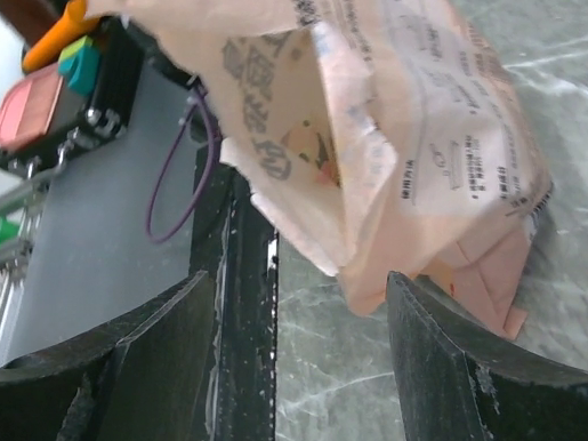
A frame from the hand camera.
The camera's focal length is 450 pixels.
How much is the distance from the spot at (178, 440) to the spot at (424, 351)? Measure in cm. Roughly is fine.
7cm
Depth reading at the spot at (424, 351)? Measure in cm. Roughly is fine.
10cm
Would you say the spot at (87, 258) sits under 29cm away from the camera?
no
Find the distance between the spot at (178, 440) and the camera. Measure in cm. Roughly is fine.
12cm
Is it the case that the spot at (305, 318) is closer to the camera than the spot at (127, 161)?
yes
The spot at (55, 303) or the spot at (433, 262): which one is nearer the camera?
the spot at (433, 262)
Estimate the real-world distance between the spot at (55, 303) and the spot at (87, 258). Measure in cm. Roughly is fine.
8cm
